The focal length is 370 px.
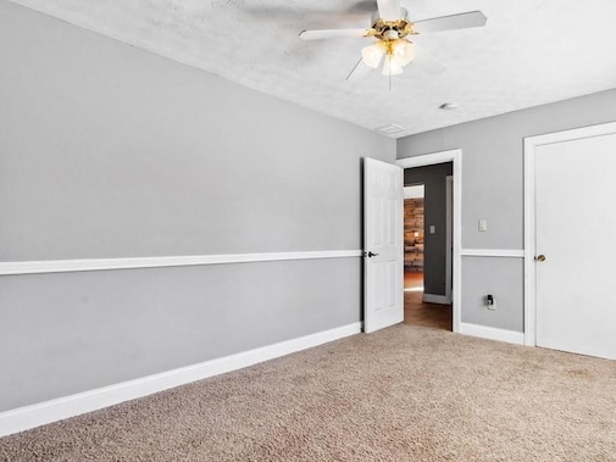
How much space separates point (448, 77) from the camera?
294cm

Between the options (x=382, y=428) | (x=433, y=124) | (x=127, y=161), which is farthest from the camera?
(x=433, y=124)

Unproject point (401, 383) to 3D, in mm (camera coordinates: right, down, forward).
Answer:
(700, 1127, 2663)

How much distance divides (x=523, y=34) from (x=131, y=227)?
2864 millimetres

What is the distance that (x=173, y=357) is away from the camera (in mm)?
2774

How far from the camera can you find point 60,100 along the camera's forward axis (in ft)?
7.79

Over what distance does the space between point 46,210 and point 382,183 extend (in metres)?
3.20

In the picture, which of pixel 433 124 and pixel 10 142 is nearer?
pixel 10 142

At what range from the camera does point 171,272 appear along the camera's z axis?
279cm

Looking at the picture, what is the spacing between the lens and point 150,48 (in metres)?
2.69

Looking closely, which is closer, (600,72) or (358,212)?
(600,72)

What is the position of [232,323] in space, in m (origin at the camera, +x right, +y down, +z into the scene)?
(-0.61, 0.77, 3.10)

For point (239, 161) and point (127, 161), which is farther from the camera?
point (239, 161)

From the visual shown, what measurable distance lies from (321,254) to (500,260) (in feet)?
6.24

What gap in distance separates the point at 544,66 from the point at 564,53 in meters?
0.21

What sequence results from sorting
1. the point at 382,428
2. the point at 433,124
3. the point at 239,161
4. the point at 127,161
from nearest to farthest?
the point at 382,428 → the point at 127,161 → the point at 239,161 → the point at 433,124

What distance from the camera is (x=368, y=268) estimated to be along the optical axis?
416cm

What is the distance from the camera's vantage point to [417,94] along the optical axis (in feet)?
10.9

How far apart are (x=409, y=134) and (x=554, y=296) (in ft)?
8.05

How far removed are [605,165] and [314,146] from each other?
2.67 metres

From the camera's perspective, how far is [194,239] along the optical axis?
2.91 meters

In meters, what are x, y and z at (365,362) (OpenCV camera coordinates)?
(0.50, 1.14, 3.14)

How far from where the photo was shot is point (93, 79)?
250 centimetres
